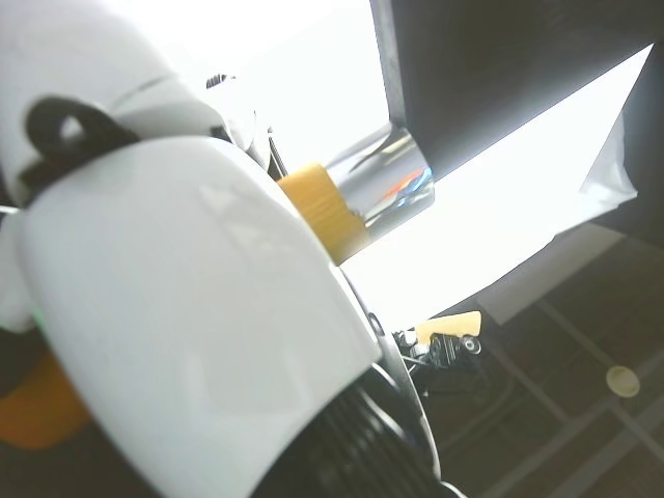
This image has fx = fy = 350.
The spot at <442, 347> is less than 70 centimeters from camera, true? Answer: Yes
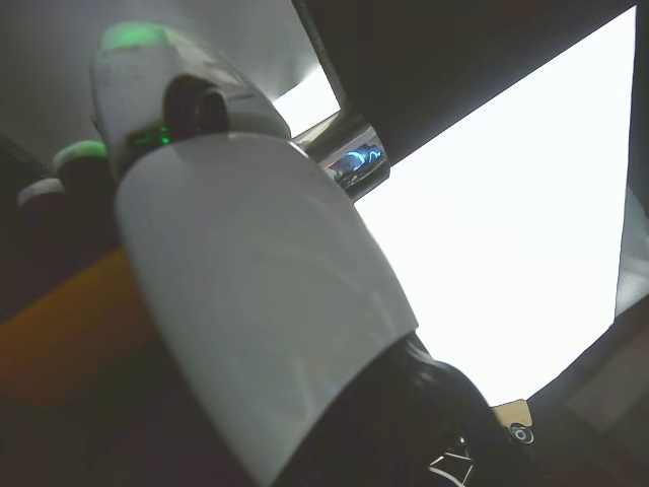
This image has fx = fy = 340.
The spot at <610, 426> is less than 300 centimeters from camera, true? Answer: Yes
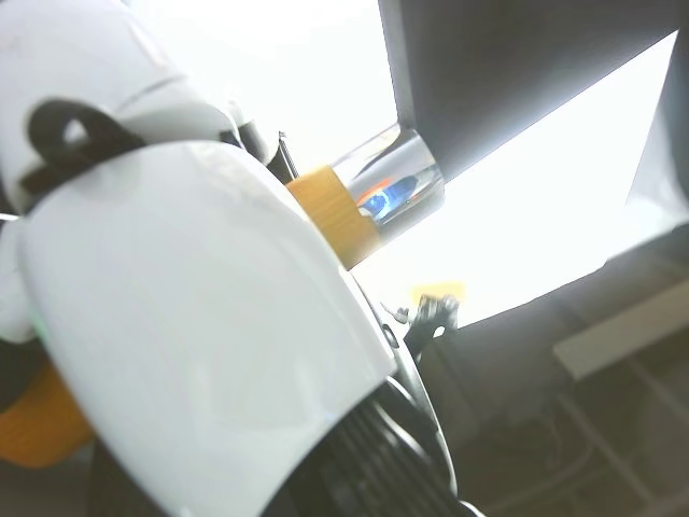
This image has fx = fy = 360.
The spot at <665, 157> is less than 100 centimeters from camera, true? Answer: Yes
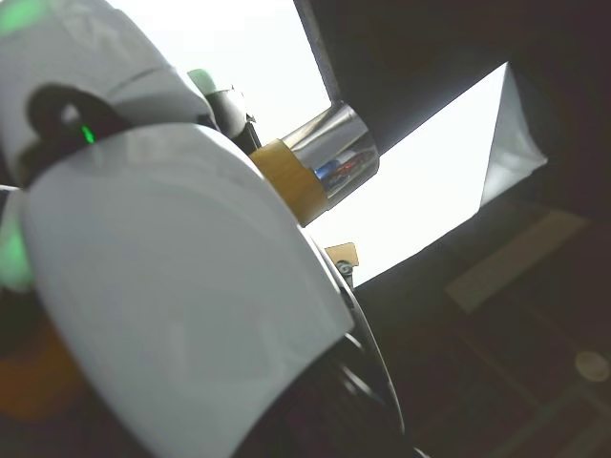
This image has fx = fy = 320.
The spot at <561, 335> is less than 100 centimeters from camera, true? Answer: No
